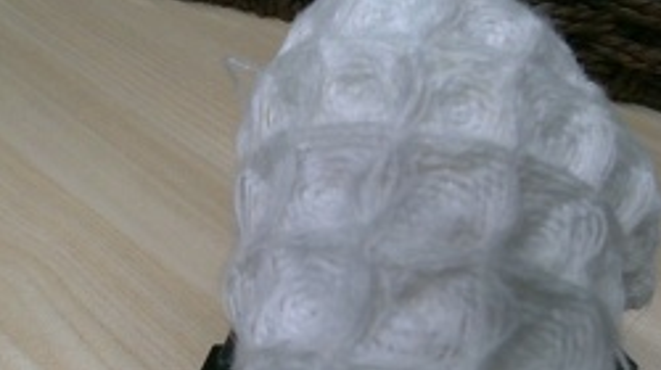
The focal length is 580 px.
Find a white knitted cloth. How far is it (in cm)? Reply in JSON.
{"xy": [448, 202], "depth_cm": 6.5}
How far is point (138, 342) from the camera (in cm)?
14.5
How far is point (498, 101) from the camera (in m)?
0.068
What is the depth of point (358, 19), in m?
0.073
